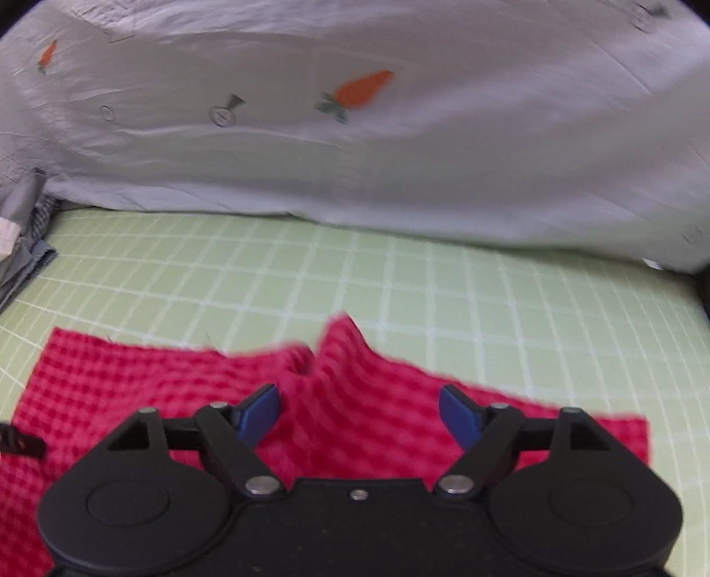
1. Given the spot at pixel (533, 215) and the spot at pixel (591, 359), return the one farther from the camera.
[A] the spot at pixel (533, 215)
[B] the spot at pixel (591, 359)
A
2. Given the spot at pixel (415, 324) and the spot at pixel (266, 156), return the one farther from the camera.
[A] the spot at pixel (266, 156)
[B] the spot at pixel (415, 324)
A
3. Compute the depth of the spot at pixel (340, 202) in camera coordinates.
[A] 50.1 centimetres
[B] 33.6 centimetres
[C] 22.6 centimetres
[D] 15.1 centimetres
B
4. Find the distance between the spot at pixel (125, 109) and the camera.
[A] 26.1 centimetres
[B] 48.2 centimetres
A
5. Work out how far the spot at pixel (471, 214) is from the camera's viewpoint.
[A] 31.3 centimetres
[B] 68.0 centimetres
[C] 147.8 centimetres
A
6. If you stretched a string from the spot at pixel (266, 156) straight to the spot at pixel (533, 215), how long would it be?
[A] 13.3 centimetres
[B] 6.4 centimetres
[C] 27.8 centimetres
[D] 58.1 centimetres
C
